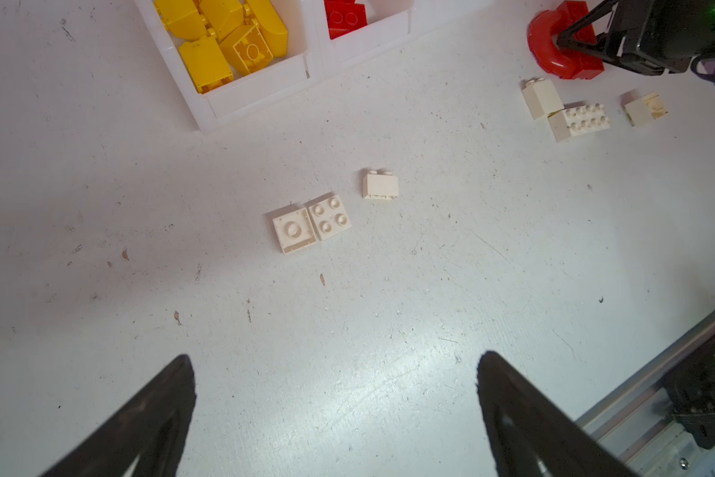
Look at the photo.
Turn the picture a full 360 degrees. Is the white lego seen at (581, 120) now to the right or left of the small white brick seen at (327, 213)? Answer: Right.
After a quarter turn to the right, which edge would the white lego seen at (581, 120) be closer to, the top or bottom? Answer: Bottom.
